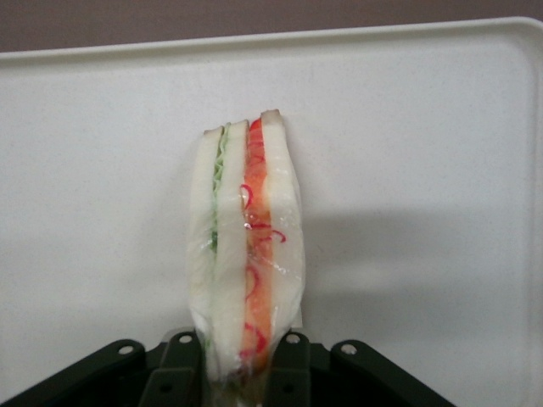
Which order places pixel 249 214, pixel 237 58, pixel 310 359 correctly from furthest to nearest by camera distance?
pixel 237 58, pixel 249 214, pixel 310 359

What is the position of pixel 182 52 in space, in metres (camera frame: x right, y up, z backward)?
(-0.054, 0.092, -0.193)

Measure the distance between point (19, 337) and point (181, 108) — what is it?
18.1cm

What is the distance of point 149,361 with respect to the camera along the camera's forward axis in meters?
0.11

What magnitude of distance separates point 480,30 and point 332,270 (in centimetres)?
16.8

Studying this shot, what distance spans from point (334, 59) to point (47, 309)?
238 mm

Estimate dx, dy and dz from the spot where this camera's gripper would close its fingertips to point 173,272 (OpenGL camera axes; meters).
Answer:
(-0.051, 0.011, -0.045)

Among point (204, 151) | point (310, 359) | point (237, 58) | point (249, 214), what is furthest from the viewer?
point (237, 58)

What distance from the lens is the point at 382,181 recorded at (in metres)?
0.20

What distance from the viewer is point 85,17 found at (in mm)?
191

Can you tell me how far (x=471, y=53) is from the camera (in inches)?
7.67

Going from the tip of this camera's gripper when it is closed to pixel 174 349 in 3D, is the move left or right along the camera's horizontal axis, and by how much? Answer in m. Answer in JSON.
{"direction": "left", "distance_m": 0.022}

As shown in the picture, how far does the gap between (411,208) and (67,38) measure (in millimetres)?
231

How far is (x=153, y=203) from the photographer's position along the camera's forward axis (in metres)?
0.20

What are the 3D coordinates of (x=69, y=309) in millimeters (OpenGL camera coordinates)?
(-131, -66, -210)

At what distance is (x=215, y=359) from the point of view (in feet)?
0.35

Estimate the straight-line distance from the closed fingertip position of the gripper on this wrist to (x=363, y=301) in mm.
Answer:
85

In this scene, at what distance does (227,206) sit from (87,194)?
0.12m

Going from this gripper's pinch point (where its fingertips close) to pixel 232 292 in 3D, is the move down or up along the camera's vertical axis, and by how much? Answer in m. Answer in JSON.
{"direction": "up", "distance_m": 0.022}

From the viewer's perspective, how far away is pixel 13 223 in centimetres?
20.4

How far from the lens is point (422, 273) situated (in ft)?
0.69

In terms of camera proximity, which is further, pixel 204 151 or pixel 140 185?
pixel 140 185

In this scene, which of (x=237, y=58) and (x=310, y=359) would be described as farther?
(x=237, y=58)

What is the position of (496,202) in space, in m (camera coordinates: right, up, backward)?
(0.140, 0.004, -0.205)

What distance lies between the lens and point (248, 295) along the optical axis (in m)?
0.12
